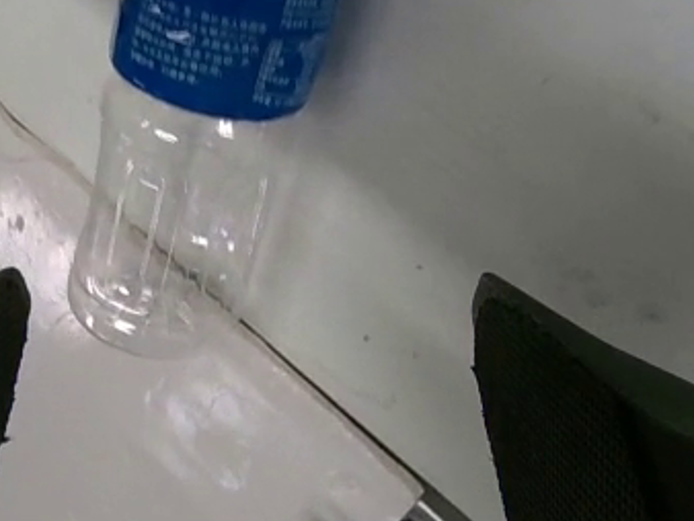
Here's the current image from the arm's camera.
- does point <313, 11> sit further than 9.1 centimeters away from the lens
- yes
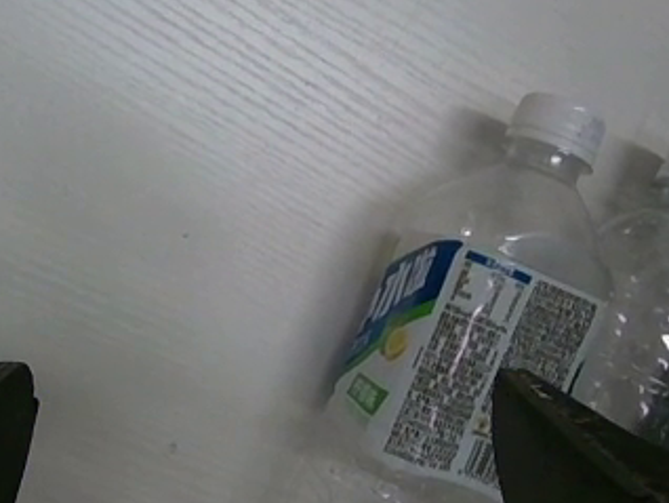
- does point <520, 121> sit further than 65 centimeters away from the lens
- no
